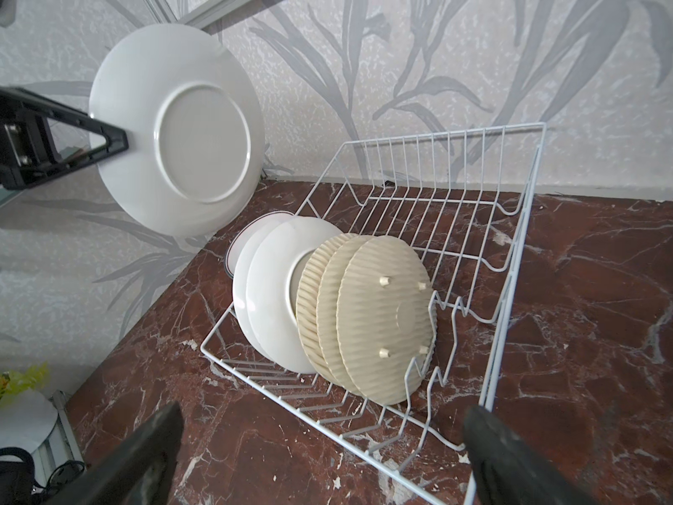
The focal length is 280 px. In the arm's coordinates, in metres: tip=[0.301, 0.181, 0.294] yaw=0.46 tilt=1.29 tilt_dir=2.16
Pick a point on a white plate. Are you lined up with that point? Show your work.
White plate: at (173, 88)
Where the gripper would land if it went straight down: below the picture
Gap right in the picture ≈ -0.119 m
Gap up in the picture ≈ 0.250 m
Picture right, in the arm's axes = (cos(yaw), sin(yaw)) = (cos(0.46), sin(0.46)) = (0.896, 0.444)
Picture up, in the arm's axes = (-sin(yaw), cos(yaw)) = (-0.444, 0.896)
Move = gap right × picture right + gap up × picture up = -0.119 × (0.896, 0.444) + 0.250 × (-0.444, 0.896) = (-0.218, 0.171) m
Target = tip + move = (0.301, 0.181) + (-0.218, 0.171) = (0.083, 0.352) m
Distance to move = √((-0.218)² + 0.171²) = 0.277 m
Lined up (within 0.02 m)? 0.277 ≥ 0.02, so no
